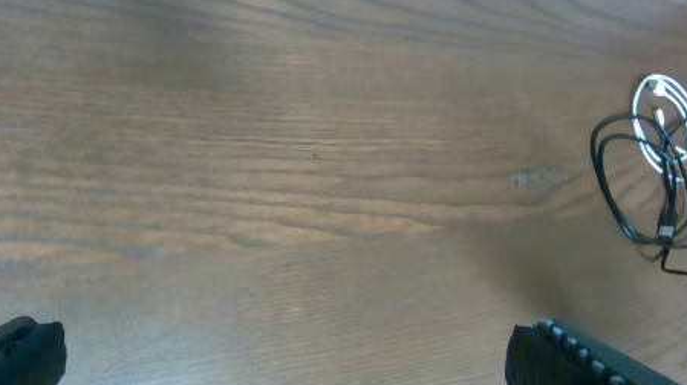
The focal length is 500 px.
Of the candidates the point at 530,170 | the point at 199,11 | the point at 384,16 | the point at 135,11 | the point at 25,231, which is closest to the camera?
the point at 25,231

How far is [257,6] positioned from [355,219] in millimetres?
214

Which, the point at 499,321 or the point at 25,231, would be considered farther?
the point at 499,321

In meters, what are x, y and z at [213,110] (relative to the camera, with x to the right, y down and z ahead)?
(-0.110, -0.069, 0.406)

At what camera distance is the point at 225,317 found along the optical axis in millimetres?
379

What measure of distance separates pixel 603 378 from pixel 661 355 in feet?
2.021

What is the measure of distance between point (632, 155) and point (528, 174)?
0.179 metres

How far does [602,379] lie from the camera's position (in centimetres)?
8.0

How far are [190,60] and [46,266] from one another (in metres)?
0.197

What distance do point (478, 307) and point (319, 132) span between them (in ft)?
0.737

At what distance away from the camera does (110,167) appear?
360mm

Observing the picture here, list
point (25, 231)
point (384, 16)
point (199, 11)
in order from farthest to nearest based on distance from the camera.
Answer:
point (384, 16) → point (199, 11) → point (25, 231)

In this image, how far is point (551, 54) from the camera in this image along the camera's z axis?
61.5 cm

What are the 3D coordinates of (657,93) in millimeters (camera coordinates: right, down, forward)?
(411, -131, 693)

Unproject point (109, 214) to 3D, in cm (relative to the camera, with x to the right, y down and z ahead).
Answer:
(-17.4, 1.7, 35.4)

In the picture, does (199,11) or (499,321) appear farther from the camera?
(499,321)

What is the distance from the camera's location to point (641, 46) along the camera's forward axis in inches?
27.64

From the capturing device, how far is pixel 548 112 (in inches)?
23.26

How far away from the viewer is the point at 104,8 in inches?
14.96

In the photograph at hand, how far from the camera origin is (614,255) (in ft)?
1.936

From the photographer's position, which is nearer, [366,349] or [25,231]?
[25,231]

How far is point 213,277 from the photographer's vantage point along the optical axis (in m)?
0.381

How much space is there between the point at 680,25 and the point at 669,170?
24.2 centimetres
